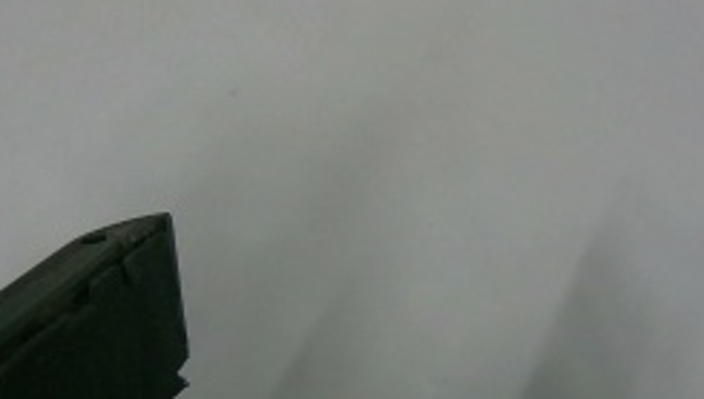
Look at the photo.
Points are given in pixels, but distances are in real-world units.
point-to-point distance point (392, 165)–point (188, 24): 6.4 cm.
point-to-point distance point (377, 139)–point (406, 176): 1.2 cm.
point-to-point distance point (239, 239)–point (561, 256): 7.4 cm.
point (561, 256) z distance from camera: 14.4 cm.
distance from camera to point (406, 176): 15.0 cm.
